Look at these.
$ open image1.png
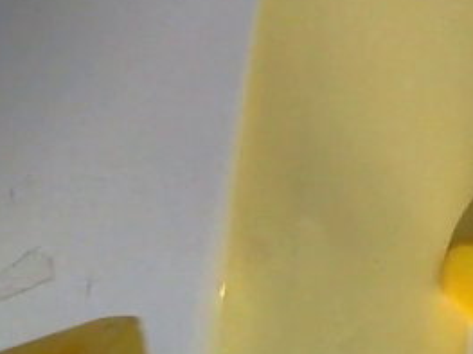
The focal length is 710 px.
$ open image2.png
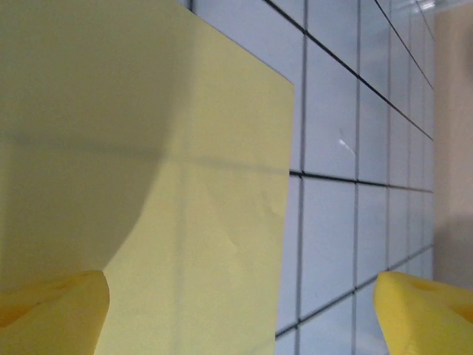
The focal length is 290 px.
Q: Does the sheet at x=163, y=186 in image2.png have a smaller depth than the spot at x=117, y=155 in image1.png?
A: Yes
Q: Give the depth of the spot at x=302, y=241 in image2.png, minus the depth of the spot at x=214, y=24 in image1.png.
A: 4.2 cm
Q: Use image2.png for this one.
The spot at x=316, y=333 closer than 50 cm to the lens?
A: Yes
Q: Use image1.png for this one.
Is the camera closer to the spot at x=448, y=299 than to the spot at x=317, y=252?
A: No
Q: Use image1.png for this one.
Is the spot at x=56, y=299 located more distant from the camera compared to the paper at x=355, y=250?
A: No
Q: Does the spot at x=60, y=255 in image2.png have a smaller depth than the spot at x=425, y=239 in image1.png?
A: Yes
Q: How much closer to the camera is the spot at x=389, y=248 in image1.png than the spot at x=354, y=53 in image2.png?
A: 7.2 cm
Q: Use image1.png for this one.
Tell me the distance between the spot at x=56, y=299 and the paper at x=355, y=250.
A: 8.1 cm
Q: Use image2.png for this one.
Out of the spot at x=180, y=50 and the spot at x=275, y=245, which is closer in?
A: The spot at x=180, y=50
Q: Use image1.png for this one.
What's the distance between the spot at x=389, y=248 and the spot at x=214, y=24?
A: 8.3 cm
